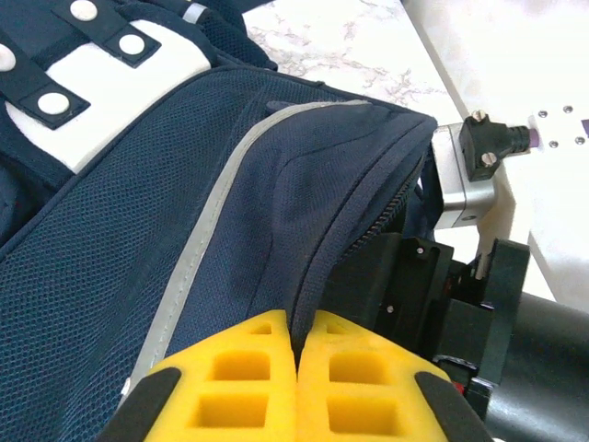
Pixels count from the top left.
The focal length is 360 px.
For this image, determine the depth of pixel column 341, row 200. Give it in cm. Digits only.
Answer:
9.5
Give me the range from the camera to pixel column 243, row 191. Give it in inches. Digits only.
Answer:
5.3
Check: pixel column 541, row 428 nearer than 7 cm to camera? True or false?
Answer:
False
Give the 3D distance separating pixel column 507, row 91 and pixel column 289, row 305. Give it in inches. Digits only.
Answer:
21.8
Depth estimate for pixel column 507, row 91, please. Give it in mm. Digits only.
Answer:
502
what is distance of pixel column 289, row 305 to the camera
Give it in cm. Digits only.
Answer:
8.3
